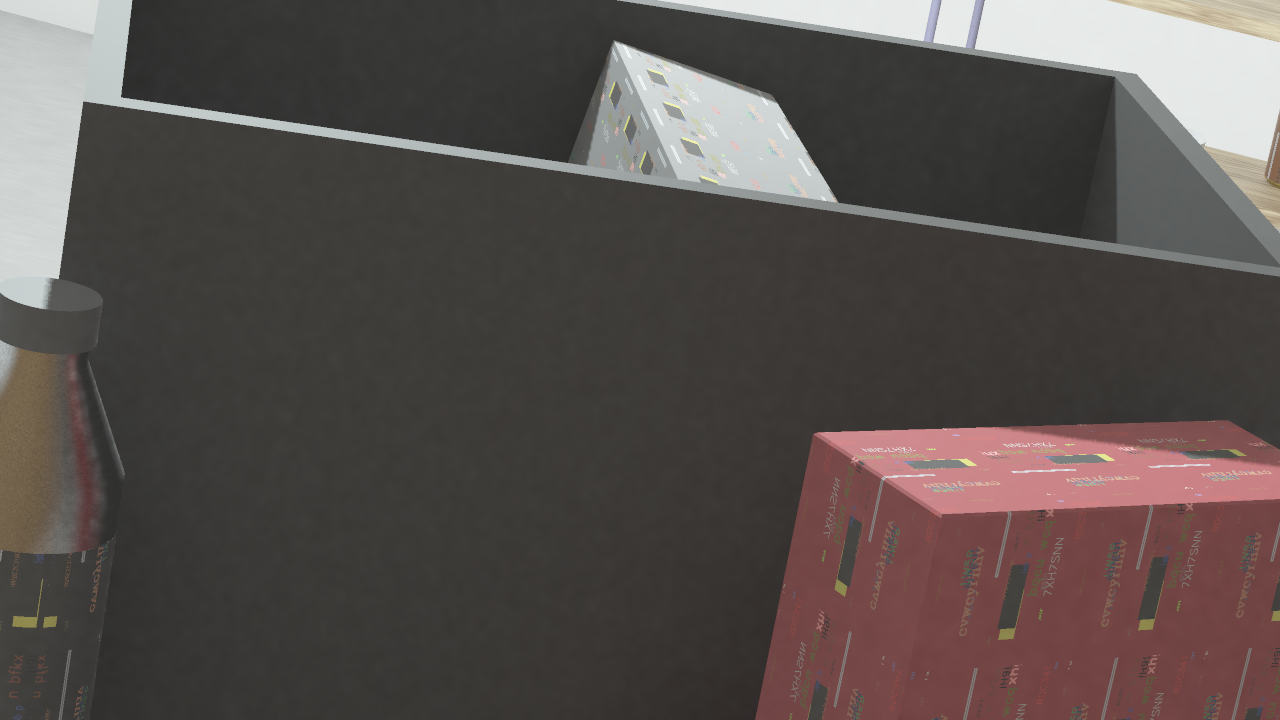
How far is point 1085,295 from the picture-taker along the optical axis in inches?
45.62

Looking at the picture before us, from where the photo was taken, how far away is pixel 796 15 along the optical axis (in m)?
4.60

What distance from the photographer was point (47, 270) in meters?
3.94

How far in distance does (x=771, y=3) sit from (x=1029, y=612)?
3591 mm

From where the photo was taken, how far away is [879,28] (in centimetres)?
457.0

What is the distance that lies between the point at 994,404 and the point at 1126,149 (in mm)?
231

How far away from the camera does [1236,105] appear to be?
4.45 metres

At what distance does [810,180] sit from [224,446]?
0.22 meters

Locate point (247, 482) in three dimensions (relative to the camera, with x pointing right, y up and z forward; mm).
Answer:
(-119, -37, 1151)

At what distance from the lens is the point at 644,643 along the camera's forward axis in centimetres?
118.1

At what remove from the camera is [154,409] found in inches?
44.92

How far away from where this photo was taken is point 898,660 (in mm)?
1039

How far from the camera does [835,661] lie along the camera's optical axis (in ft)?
3.49

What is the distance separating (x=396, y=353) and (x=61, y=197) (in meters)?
3.11

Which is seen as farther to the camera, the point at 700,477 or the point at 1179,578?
the point at 700,477

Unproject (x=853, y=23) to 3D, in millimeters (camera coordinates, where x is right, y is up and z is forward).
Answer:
(257, 405, 4579)

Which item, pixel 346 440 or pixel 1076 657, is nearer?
pixel 1076 657

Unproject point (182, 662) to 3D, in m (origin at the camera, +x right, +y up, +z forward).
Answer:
(-0.140, -0.093, 1.168)

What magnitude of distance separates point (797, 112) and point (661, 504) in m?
0.27

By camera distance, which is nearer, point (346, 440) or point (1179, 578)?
point (1179, 578)

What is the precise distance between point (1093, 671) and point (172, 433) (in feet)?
0.94
